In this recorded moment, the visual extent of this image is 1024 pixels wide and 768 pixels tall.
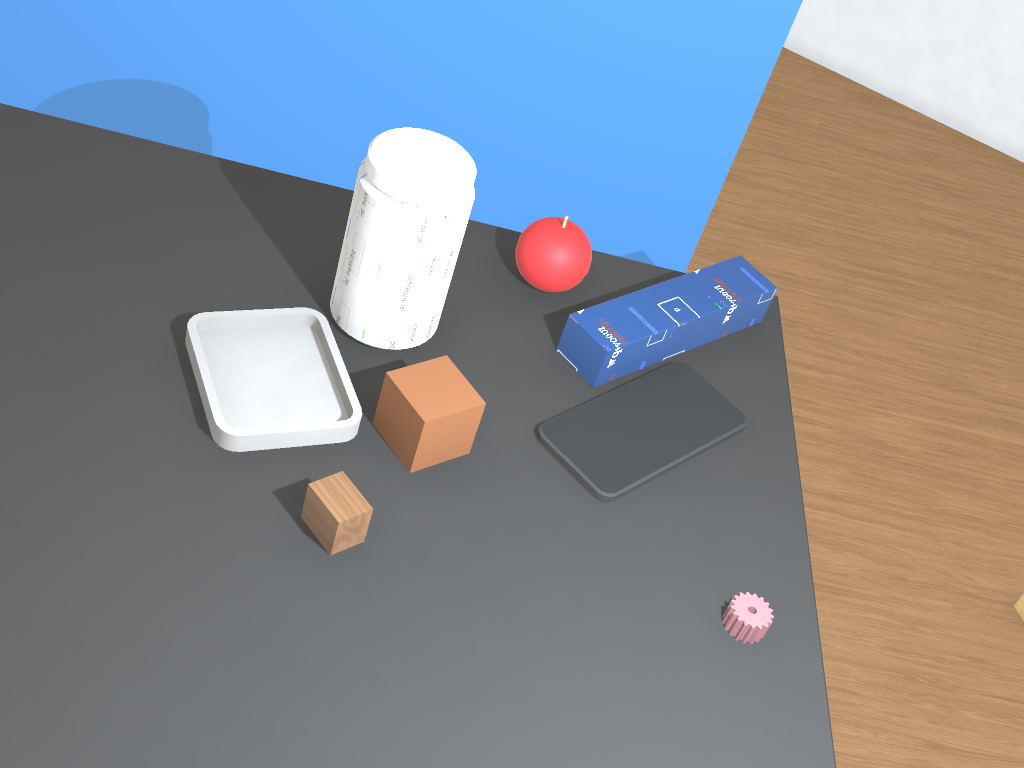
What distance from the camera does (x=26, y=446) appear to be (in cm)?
86.0

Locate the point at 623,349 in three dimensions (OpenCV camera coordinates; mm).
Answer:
(82, -25, 1021)

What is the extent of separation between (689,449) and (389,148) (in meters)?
0.300

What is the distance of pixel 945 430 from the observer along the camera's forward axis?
8.569 feet

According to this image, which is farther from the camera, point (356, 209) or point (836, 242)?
point (836, 242)

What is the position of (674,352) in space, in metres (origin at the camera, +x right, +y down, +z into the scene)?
(0.126, -0.024, 1.079)

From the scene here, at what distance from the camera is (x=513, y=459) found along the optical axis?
95.8cm

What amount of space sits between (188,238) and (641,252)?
2.176ft

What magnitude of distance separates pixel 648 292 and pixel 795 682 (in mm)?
331

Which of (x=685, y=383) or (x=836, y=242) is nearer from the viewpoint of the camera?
(x=685, y=383)

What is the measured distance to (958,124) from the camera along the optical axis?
11.471 feet

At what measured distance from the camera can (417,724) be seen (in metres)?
0.787

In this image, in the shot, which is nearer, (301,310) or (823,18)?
(301,310)

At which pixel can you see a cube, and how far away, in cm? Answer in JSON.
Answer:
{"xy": [428, 413], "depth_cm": 89.9}

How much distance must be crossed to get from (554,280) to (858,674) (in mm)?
1273

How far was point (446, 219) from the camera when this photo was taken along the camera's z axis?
92.8cm

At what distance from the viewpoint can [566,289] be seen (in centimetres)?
108.9

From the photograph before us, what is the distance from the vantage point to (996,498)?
98.68 inches

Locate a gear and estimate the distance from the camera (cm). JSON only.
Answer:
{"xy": [747, 617], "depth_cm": 88.5}
